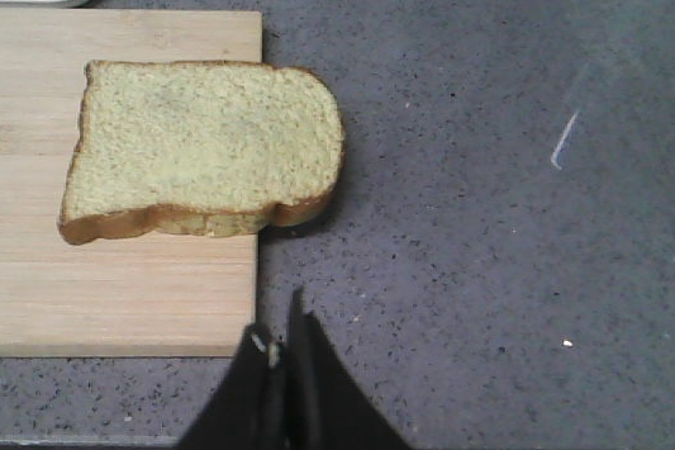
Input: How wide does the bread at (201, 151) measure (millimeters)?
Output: Just about 138mm.
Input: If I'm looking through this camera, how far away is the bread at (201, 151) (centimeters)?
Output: Estimated at 32.0cm.
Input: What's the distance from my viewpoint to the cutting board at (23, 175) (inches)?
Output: About 13.0in from the camera.
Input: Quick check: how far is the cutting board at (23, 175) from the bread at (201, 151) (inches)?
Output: The distance is about 3.8in.
